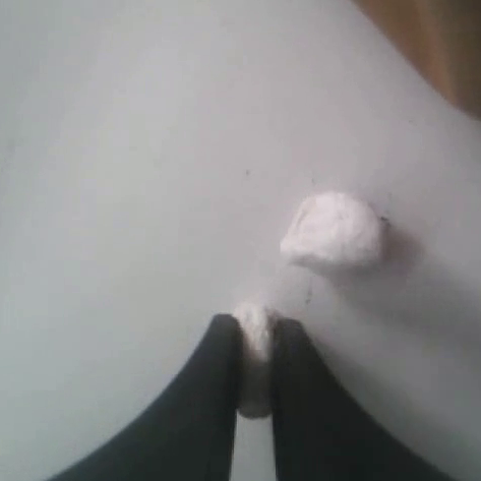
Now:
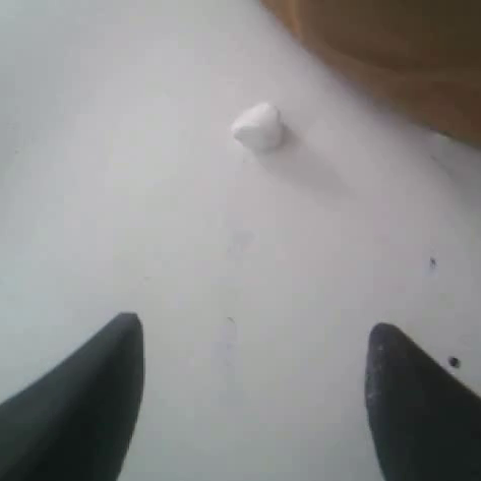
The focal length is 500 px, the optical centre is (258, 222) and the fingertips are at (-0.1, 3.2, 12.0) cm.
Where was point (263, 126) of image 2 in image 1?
[344, 259]
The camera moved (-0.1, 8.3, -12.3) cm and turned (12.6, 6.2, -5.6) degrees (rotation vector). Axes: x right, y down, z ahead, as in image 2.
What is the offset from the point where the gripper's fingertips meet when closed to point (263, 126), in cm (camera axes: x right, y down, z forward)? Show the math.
Match in image 1: (344, 259)
Lens distortion: small
Without the rotation = (344, 259) rotated by (-12.6, -6.2, 5.6) degrees = (282, 378)
Shift in y = 378 − 126 = 252 px
Pixels from centre = 378 − 222 = 156 px
Depth = (focal length × move down − pixels from centre × move ahead) ÷ shift = (500 × 8.3 − 156 × (-12.3)) ÷ 252 = (4150 − (-1918.8)) ÷ 252 = 6068.8 ÷ 252 = 24.1 cm
Right of the camera = (x − centre x) × depth ÷ focal length = (263 − 258) × 24.1 ÷ 500 = 0.2 cm
Down from the camera = (y − centre y) × depth ÷ focal length = (126 − 222) × 24.1 ÷ 500 = -4.6 cm
From the fingertips = (right, down, depth) − fingertips = (0.2, -4.6, 24.1) − (-0.1, 3.2, 12.0) = (0.3, -7.8, 12.1) cm
Between the fingers? no
